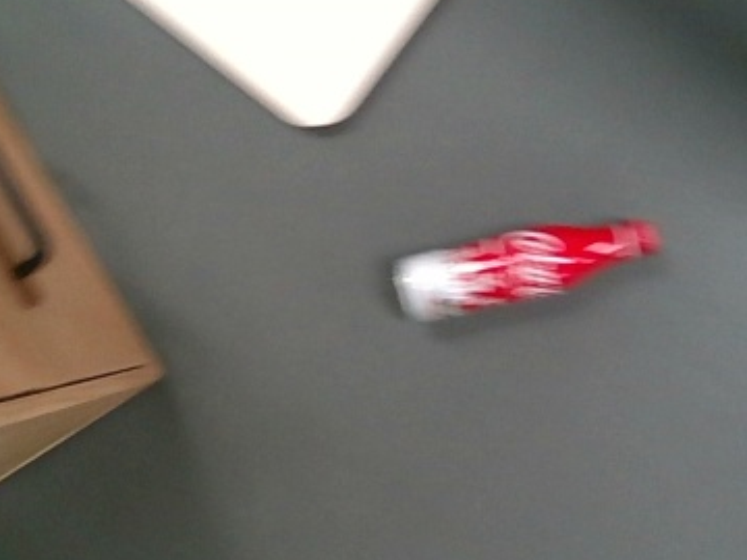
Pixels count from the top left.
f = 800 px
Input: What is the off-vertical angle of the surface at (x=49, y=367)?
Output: 1 degree
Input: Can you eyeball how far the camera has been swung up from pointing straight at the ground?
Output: 8 degrees
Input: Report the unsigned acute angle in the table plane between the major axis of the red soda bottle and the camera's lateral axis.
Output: 13 degrees
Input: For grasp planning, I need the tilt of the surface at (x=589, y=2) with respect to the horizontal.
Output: 0 degrees
